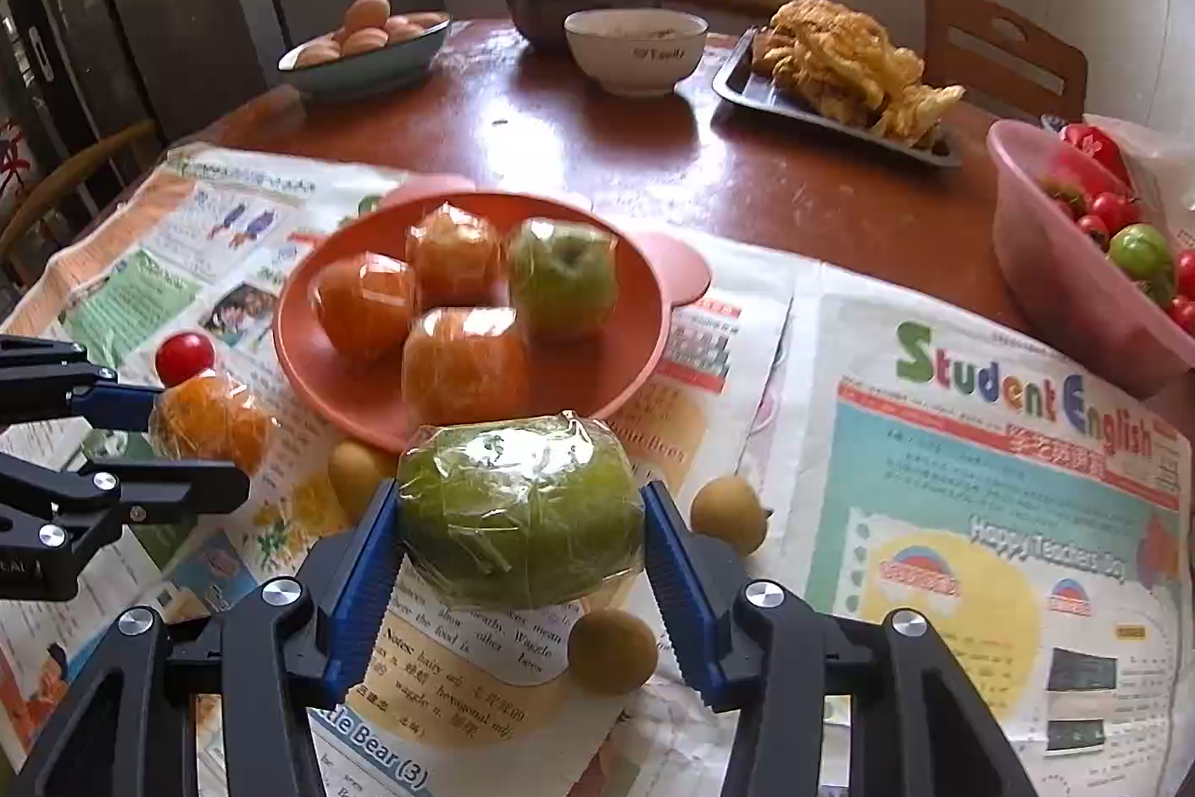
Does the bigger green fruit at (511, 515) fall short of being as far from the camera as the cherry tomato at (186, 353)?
yes
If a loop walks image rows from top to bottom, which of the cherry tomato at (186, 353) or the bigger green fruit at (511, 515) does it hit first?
the cherry tomato
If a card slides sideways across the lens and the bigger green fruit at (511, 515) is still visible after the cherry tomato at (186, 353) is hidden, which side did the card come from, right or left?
left
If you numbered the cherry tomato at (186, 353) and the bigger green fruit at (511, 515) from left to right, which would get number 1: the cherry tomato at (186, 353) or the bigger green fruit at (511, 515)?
the cherry tomato
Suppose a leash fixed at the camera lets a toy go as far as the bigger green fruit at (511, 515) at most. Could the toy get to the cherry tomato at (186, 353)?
no
